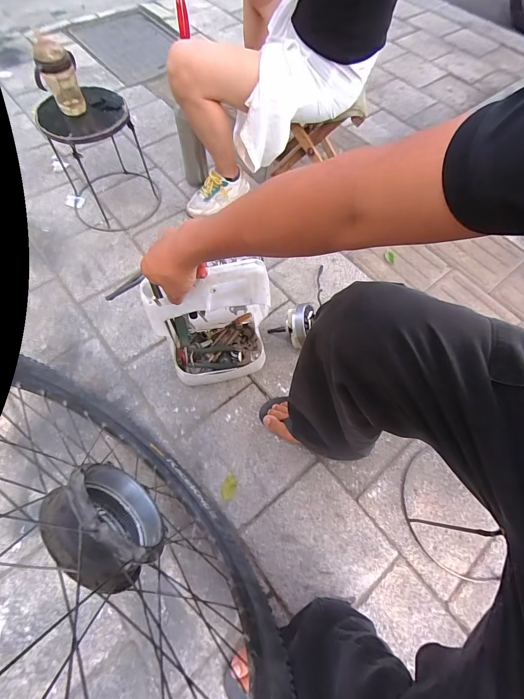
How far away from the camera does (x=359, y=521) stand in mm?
701

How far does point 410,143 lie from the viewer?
0.811 ft

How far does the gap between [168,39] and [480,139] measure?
2.024m

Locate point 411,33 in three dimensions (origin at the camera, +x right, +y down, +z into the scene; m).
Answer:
(0.753, -1.592, 1.602)

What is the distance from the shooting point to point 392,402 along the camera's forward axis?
0.385 metres

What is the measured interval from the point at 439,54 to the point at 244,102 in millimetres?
1425

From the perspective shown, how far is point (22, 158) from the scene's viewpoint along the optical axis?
113.7cm

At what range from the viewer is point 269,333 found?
0.894 meters

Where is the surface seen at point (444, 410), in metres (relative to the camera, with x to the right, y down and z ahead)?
(0.199, 0.066, 0.347)

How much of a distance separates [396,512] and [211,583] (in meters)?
0.431

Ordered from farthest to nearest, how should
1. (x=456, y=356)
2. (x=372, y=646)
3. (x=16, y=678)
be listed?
(x=16, y=678) → (x=372, y=646) → (x=456, y=356)

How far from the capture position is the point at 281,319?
916mm

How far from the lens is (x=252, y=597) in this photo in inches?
20.78

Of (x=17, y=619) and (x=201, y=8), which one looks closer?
(x=17, y=619)

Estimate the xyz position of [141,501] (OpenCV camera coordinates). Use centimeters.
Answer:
(-17.9, 22.6, 47.3)

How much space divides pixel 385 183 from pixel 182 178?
104.1cm

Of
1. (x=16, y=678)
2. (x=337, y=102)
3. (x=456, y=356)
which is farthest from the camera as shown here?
(x=337, y=102)

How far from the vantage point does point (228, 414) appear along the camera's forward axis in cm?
79.6

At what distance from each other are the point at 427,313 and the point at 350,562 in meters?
0.585

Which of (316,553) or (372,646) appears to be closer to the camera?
(372,646)

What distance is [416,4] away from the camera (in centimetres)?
172.3

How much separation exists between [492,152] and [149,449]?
0.712m
